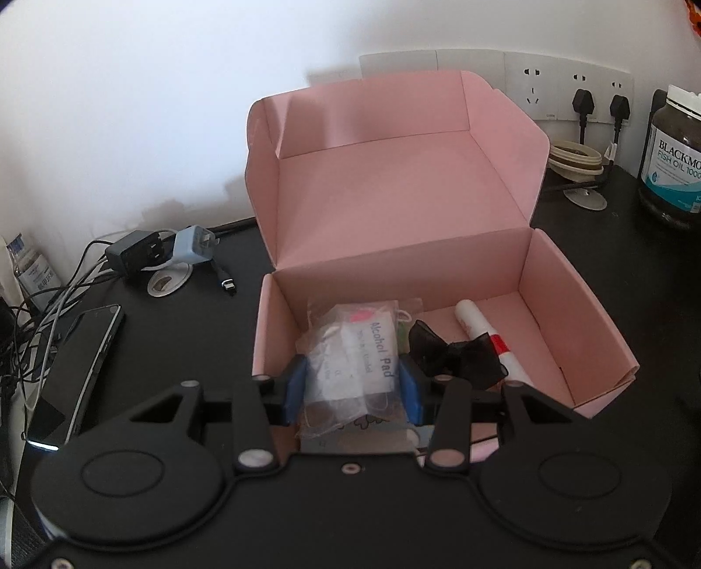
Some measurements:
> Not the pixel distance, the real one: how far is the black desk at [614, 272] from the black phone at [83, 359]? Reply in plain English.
The straight-line distance between the black desk at [614, 272] and the black phone at [83, 359] is 486 millimeters.
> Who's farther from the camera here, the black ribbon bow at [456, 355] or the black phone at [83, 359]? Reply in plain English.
Of the pair the black ribbon bow at [456, 355] and the black phone at [83, 359], the one farther out is the black phone.
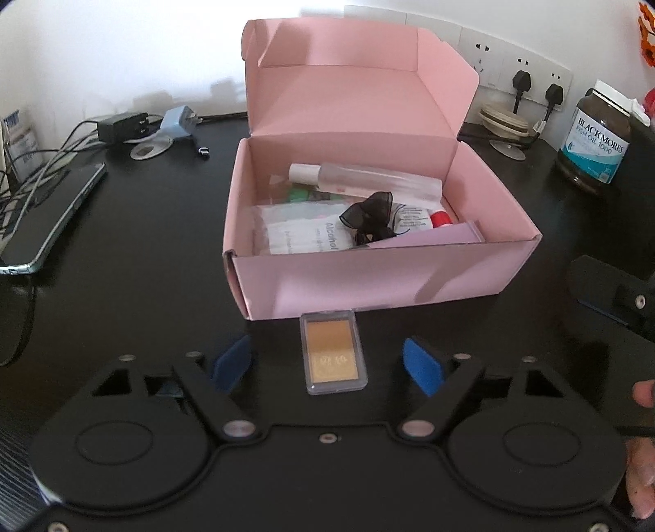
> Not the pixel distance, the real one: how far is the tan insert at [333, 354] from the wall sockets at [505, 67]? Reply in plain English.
The straight-line distance between the tan insert at [333, 354] and the wall sockets at [505, 67] is 492 millimeters.
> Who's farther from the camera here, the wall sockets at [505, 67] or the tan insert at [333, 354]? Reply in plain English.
Of the pair the wall sockets at [505, 67] and the tan insert at [333, 354], the one farther out is the wall sockets.
